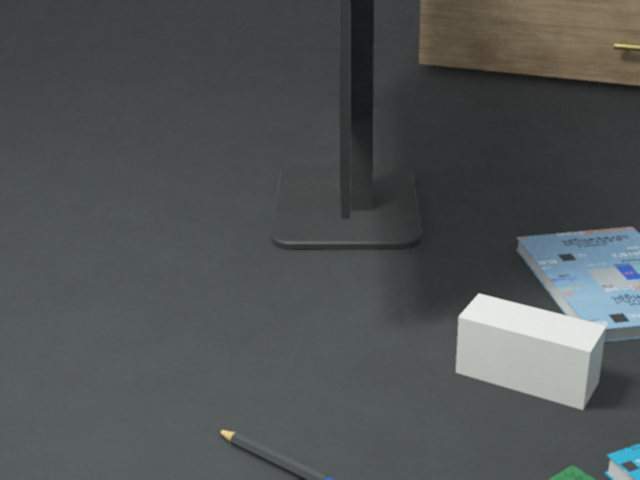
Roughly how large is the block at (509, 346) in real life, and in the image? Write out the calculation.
Physical size ≈ 12.1 cm
Edge pixels: (458, 333), (599, 369)
Size in pixels = √((599 - 458)² + (369 - 333)²) = 146 px
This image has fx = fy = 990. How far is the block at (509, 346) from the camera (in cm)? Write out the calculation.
Depth = focal length × physical size / size in pixels = 990 × 12.1 / 146 = 82.0 cm
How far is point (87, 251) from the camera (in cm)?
109.2
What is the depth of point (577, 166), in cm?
128.8
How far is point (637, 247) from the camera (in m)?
1.046
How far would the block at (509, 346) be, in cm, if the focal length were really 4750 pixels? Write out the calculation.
Depth = focal length × physical size / size in pixels = 4750 × 12.1 / 146 = 393.7 cm
